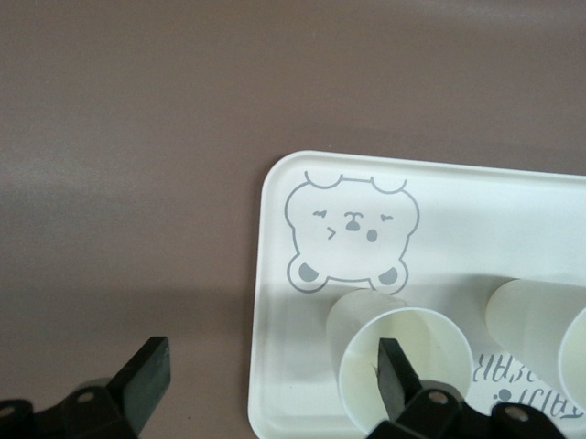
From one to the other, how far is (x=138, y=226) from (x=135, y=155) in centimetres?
5.1

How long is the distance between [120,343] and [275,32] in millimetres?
253

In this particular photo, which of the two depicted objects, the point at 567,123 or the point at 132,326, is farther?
the point at 567,123

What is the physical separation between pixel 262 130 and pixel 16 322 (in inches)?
8.72

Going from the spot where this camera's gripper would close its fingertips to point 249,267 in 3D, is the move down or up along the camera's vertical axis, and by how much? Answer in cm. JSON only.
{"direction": "up", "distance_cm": 3.0}

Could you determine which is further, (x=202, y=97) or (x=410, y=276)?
(x=410, y=276)

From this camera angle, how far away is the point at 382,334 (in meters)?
0.273

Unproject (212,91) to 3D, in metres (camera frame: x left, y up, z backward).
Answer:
(0.060, 0.095, -0.254)

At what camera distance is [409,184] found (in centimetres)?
27.0

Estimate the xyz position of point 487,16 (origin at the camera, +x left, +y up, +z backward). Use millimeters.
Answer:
(-149, 161, -273)

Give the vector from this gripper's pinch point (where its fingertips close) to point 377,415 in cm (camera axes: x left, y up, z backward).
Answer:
(-5.8, -5.0, -4.1)

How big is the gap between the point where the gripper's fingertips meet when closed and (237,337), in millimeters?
109

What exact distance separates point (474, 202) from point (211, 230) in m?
0.204

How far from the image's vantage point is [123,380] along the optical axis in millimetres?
116

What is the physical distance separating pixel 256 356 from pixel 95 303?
0.123 metres

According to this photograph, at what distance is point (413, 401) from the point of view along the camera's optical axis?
0.104m

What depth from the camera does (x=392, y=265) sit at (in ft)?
0.894

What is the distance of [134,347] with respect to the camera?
258 mm

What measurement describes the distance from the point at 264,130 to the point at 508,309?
221 millimetres

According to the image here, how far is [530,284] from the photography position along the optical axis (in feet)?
0.841

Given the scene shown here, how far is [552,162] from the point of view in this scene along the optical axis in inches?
11.23

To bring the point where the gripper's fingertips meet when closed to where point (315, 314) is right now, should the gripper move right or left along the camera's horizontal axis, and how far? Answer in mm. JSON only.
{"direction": "right", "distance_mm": 25}

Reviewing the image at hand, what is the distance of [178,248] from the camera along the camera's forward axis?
0.258 metres

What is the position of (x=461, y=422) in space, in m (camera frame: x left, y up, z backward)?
(-0.046, -0.056, -0.098)
